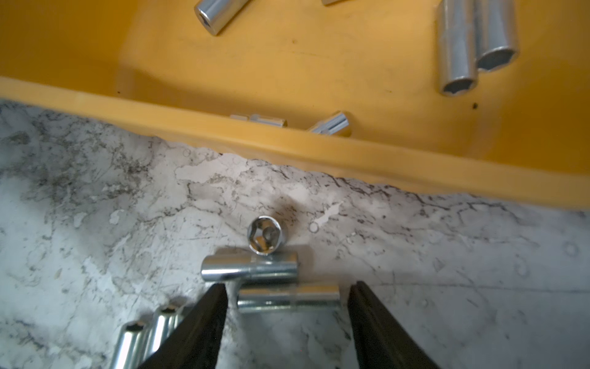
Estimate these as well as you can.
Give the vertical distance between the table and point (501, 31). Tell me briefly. It's 1.6 centimetres up.
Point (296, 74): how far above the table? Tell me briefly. Its height is 0.0 centimetres.
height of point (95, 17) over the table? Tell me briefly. It's 2.8 centimetres up.
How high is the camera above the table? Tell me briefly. The camera is at 10.9 centimetres.
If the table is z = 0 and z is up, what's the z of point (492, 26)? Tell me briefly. It's 1.5 centimetres up.
